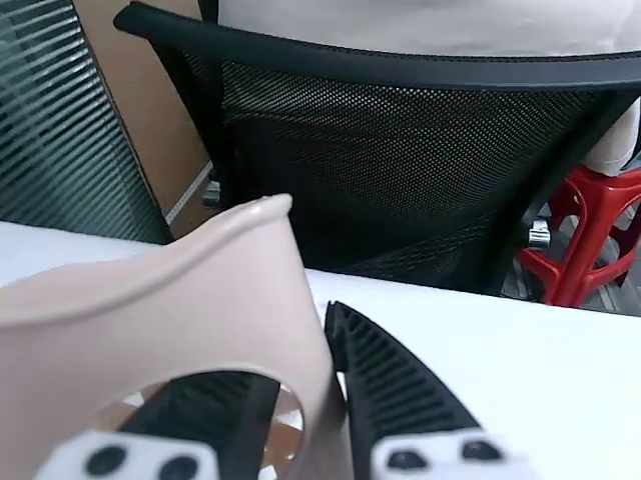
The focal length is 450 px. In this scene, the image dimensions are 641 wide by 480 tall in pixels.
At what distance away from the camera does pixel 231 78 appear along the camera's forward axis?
0.50 m

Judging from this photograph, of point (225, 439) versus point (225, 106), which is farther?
point (225, 106)

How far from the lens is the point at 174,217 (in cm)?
116.9

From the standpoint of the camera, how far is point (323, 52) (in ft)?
1.37

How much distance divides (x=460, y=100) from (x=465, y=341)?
0.24 metres

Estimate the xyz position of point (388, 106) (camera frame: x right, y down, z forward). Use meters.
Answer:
(0.061, -0.139, 0.467)

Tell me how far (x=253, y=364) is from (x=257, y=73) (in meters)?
0.43

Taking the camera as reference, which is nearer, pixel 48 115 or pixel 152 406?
pixel 152 406

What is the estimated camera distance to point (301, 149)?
0.54 meters

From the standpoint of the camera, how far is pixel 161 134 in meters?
1.09

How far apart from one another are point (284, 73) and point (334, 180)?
0.539 ft

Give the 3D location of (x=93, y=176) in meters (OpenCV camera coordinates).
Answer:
(-0.511, -0.138, 0.983)

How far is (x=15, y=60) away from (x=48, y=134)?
140 millimetres

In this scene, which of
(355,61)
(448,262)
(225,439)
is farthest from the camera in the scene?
(448,262)

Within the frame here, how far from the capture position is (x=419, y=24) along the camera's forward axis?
1.490 ft

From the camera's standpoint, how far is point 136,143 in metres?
1.03

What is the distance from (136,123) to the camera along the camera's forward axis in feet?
3.34

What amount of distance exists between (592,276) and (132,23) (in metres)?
1.12

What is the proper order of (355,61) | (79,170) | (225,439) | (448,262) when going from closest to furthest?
(225,439) < (355,61) < (448,262) < (79,170)

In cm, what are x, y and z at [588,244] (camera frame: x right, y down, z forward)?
(60.2, 1.0, 105.5)

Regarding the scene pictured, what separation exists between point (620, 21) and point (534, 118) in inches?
4.53

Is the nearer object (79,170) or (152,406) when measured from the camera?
(152,406)

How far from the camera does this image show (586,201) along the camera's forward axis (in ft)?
3.34
